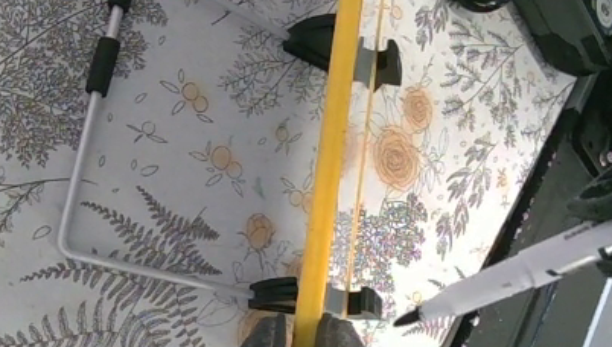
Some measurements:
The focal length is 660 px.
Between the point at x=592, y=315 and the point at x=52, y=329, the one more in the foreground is the point at x=52, y=329.
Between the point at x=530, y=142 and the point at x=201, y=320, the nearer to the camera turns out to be the point at x=201, y=320.
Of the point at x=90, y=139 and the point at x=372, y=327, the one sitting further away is the point at x=372, y=327.
